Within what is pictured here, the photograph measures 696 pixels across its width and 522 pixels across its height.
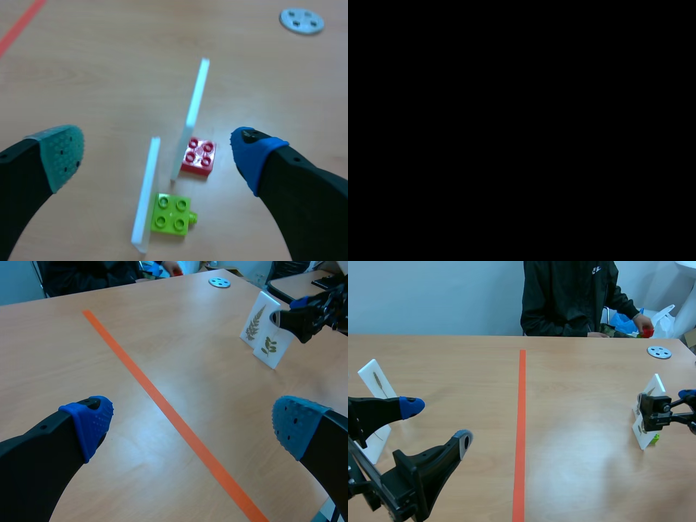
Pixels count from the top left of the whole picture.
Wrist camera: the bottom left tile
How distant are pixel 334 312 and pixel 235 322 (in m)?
0.241

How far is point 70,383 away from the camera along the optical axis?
0.357 m

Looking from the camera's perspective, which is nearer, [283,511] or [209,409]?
[283,511]

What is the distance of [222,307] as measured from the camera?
578 millimetres

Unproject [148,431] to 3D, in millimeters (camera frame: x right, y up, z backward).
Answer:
(-41, -54, -319)

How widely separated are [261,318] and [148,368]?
25.2 centimetres

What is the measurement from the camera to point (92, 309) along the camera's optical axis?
1.640 ft

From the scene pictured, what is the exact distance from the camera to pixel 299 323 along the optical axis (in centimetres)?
35.2

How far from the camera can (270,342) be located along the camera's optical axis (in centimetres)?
42.5

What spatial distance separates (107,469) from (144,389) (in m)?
0.146

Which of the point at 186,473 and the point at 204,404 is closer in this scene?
the point at 186,473

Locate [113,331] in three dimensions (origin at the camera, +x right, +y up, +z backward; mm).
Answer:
(-134, 138, -457)

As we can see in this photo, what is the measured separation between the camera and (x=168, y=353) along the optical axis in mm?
435

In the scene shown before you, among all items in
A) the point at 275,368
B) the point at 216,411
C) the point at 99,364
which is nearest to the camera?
the point at 216,411

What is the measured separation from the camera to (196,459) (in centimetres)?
30.2

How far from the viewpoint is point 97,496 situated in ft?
0.844

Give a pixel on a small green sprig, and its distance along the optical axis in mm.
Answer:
(268, 346), 433 mm

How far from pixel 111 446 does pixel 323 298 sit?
1.268ft
